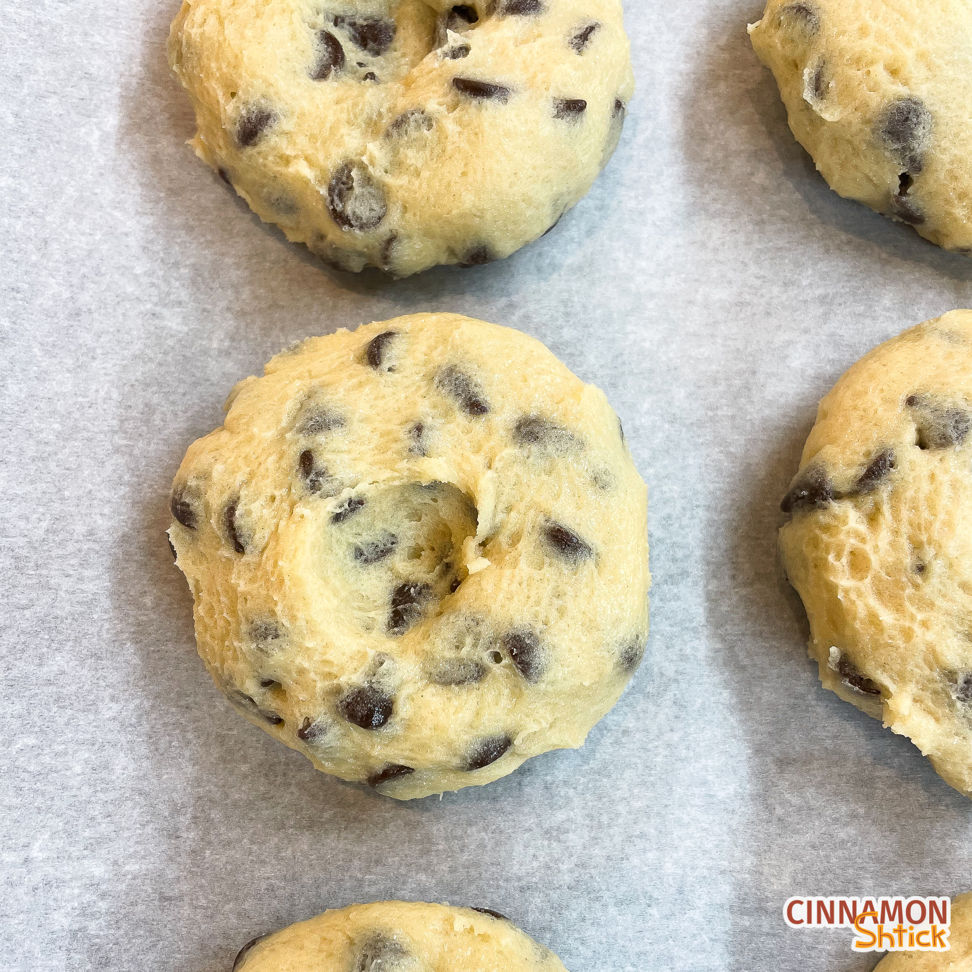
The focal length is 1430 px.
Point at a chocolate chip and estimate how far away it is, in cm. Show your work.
Location: (906, 129)
Edges: (904, 98), (909, 169)
Size in the image = sqrt((909 - 904)^2 + (169 - 98)^2) = 71 px
True size ≈ 1.3 cm
Depth = focal length * true size / size in the image = 1430 * 1.3 / 71 = 26.2 cm
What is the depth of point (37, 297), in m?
0.28
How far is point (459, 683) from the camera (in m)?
0.24
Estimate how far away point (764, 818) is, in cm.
26.6
